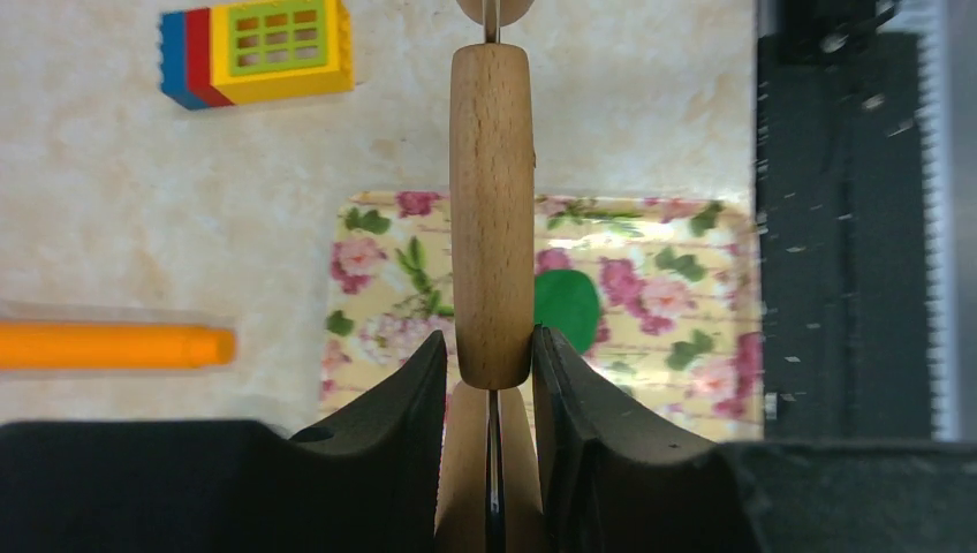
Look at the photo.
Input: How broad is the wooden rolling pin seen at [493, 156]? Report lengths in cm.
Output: about 2.2 cm
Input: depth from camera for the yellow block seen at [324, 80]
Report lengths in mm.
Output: about 369 mm
